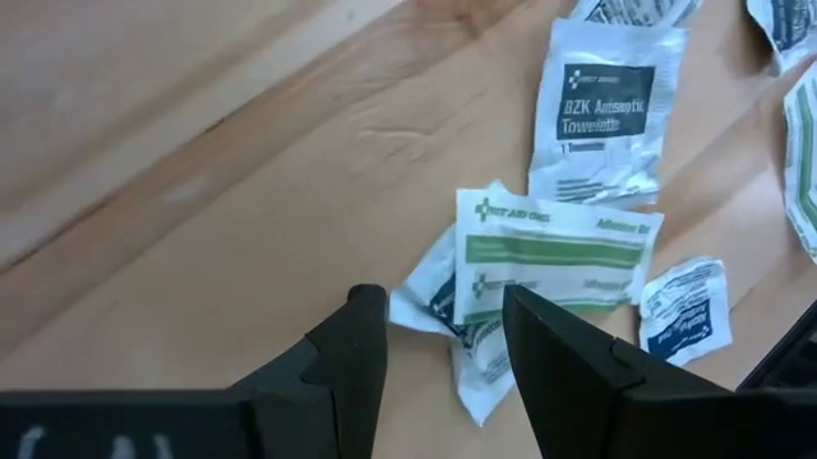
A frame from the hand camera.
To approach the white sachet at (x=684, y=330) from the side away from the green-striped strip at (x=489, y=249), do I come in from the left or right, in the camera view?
right
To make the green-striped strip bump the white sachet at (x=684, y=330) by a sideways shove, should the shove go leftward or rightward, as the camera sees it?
rightward
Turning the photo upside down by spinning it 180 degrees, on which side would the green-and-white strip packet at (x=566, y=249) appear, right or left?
left
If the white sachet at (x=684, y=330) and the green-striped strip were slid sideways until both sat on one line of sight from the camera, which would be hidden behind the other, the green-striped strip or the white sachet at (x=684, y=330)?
the white sachet
